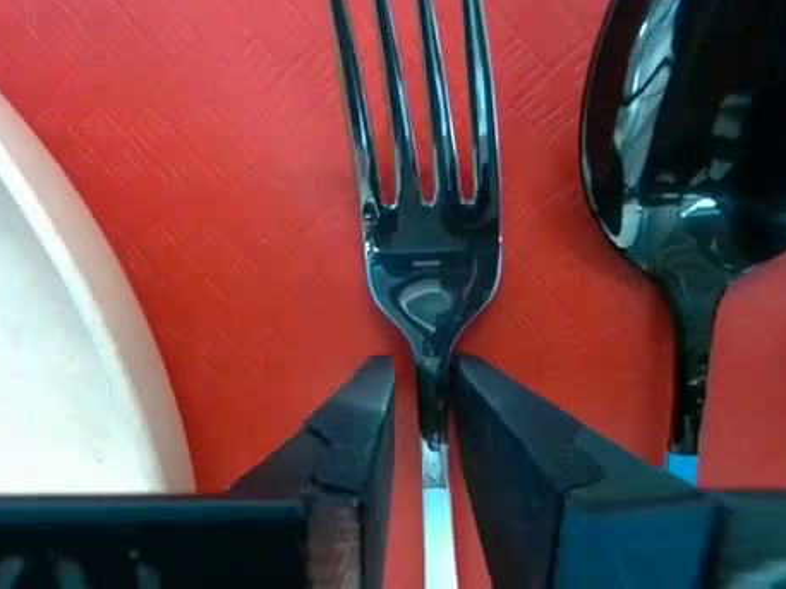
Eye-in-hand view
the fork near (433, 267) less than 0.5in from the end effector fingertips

no

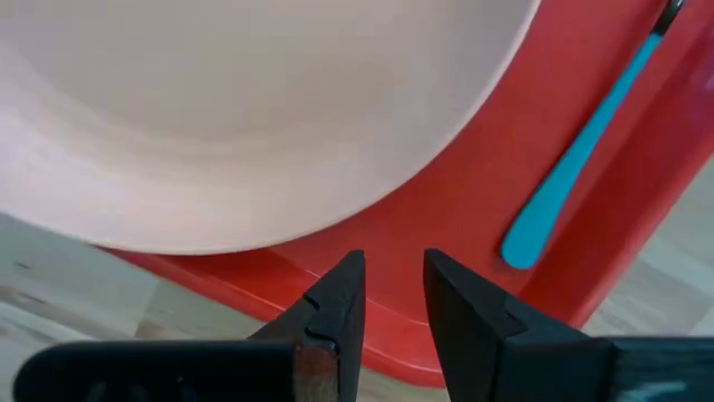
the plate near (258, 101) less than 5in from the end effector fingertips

yes

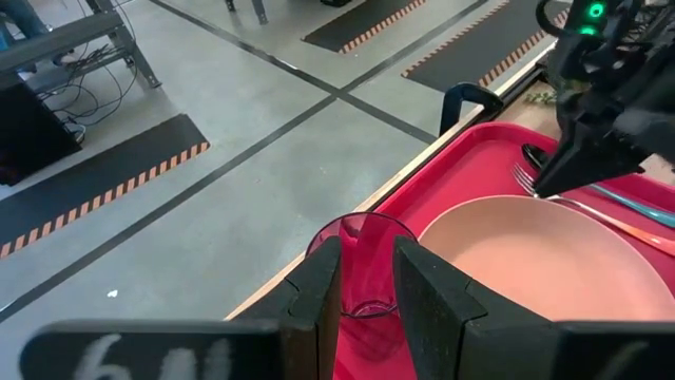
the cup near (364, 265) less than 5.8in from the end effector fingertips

no

